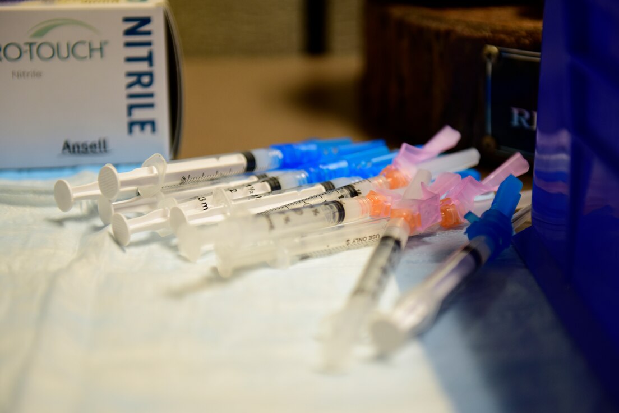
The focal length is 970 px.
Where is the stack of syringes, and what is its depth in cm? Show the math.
Position in the image: (299, 208)
Opposite edges: (61, 208), (507, 208)
Size in the image = 507 - 61 = 446 px
Real size ≈ 17.6 cm
Depth = focal length · real size / size in the image = 970 · 17.6 / 446 = 38.3 cm
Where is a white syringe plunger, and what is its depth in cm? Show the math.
Position in the image: (134, 178)
Opposite edges: (98, 185), (165, 171)
Size in the image = √((165 - 98)² + (185 - 171)²) = 68 px
Real size ≈ 2.7 cm
Depth = focal length · real size / size in the image = 970 · 2.7 / 68 = 38.5 cm
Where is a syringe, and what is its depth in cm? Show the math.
Position in the image: (298, 246)
Opposite edges: (189, 258), (488, 206)
Size in the image = √((488 - 189)² + (258 - 206)²) = 303 px
Real size ≈ 11.4 cm
Depth = focal length · real size / size in the image = 970 · 11.4 / 303 = 36.5 cm
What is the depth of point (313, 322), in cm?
33.3
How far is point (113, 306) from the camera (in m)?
0.339
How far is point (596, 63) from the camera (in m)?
0.317
